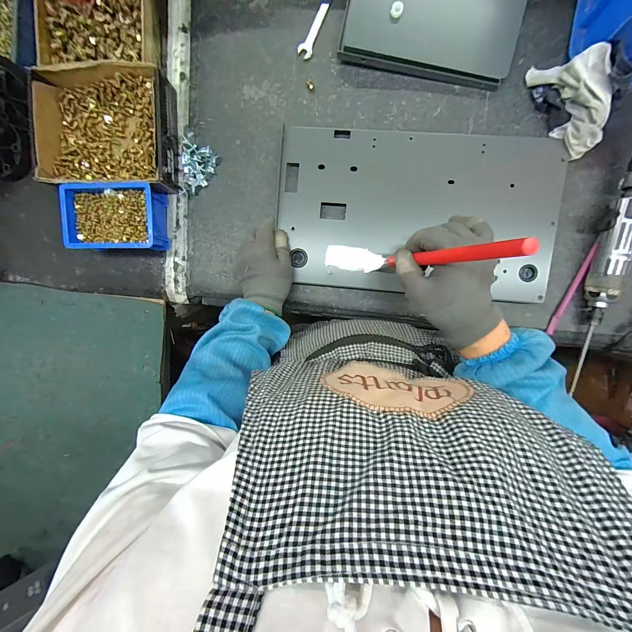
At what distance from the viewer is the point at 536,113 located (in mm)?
435

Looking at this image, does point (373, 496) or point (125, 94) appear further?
point (125, 94)

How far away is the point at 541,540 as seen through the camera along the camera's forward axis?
0.466 ft

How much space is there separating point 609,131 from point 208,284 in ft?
2.140

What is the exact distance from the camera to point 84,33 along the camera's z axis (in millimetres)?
461

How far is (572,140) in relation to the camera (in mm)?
408

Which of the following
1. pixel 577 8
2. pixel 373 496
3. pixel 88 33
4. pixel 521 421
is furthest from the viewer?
pixel 88 33

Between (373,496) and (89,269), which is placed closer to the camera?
(373,496)

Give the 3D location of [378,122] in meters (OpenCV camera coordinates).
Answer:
(0.098, -0.304, 0.453)

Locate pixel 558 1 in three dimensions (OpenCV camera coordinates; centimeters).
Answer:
(35.8, -46.4, 42.6)

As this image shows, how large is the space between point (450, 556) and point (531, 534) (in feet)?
0.146

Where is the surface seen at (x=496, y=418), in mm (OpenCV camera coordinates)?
(120, 68, 192)

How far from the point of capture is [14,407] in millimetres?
537

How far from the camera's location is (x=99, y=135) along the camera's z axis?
48.0 centimetres

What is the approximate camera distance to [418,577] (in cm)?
12.7

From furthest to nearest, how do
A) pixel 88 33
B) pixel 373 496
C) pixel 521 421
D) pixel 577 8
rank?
pixel 88 33 → pixel 577 8 → pixel 521 421 → pixel 373 496

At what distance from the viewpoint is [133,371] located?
52.0 centimetres

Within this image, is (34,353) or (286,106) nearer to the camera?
(286,106)

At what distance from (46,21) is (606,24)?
2.664 feet

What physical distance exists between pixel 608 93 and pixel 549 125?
0.210 ft

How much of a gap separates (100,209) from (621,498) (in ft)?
2.131

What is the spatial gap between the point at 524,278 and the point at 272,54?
1.729 feet

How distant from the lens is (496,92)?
43.6 cm
